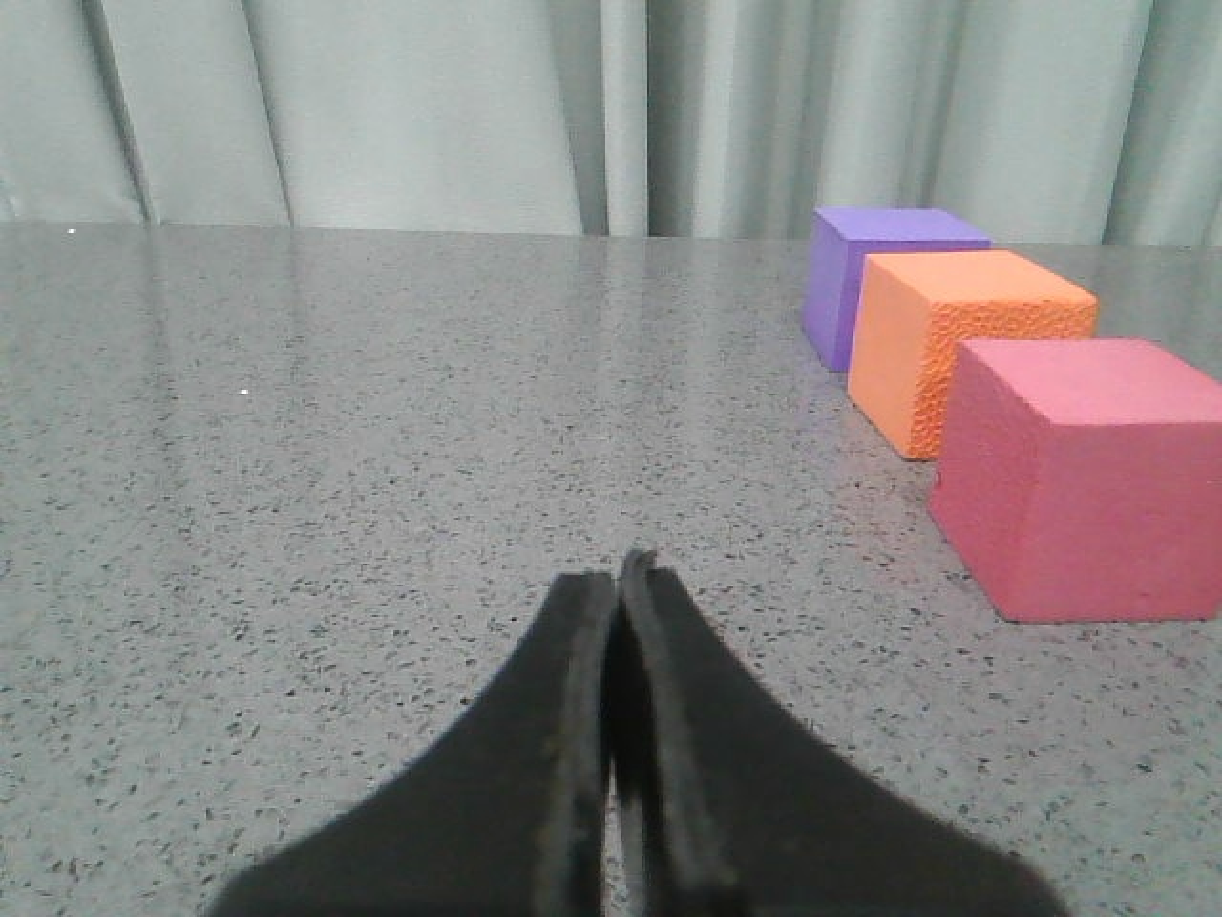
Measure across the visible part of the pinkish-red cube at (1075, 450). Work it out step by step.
Real span ≈ 8.0 cm
Edge pixels: (1075, 341), (1075, 619)
Span in the image = 619 - 341 = 278 px
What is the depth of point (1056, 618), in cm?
25.0
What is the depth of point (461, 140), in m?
0.612
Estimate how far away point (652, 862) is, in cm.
7.8
